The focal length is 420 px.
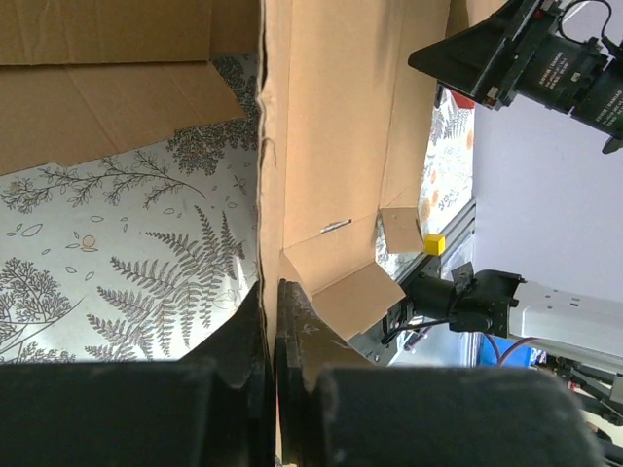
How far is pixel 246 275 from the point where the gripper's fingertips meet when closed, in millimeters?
215

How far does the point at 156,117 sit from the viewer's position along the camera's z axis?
21.5cm

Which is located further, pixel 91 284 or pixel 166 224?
pixel 166 224

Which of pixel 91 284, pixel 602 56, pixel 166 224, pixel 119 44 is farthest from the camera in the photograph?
pixel 602 56

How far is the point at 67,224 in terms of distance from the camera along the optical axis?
229 mm

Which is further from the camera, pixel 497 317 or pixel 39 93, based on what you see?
pixel 497 317

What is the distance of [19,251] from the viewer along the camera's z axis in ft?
0.692

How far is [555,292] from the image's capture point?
56.0cm

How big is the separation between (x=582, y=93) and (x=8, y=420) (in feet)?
1.377

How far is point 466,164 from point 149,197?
0.669 metres

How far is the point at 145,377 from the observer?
3.2 centimetres

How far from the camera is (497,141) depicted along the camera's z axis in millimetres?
808

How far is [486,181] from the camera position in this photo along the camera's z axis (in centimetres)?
85.3

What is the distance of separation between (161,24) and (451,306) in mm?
526

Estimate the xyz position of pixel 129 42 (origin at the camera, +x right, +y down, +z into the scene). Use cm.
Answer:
(-9.4, -9.9, 21.1)

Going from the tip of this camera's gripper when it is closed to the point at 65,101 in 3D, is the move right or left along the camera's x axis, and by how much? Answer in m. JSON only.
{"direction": "left", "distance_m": 0.101}

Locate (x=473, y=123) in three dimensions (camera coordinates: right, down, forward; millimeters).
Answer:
(296, -203, 789)

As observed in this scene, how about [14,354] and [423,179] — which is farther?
[423,179]

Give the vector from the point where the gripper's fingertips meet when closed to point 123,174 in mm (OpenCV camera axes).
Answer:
(-105, -57, 103)

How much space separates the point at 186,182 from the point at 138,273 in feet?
0.234

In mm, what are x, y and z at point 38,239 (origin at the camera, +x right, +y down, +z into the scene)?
(-149, 3, 217)

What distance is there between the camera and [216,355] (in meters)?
0.079

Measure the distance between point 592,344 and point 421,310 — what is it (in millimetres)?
213

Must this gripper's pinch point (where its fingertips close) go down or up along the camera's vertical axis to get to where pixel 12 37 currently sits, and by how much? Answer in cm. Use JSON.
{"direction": "up", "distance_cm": 10.5}

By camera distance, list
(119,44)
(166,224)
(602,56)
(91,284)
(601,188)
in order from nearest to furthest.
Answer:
(119,44) → (91,284) → (166,224) → (602,56) → (601,188)

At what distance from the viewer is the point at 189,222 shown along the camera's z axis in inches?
11.78

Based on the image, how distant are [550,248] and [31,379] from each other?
943 millimetres
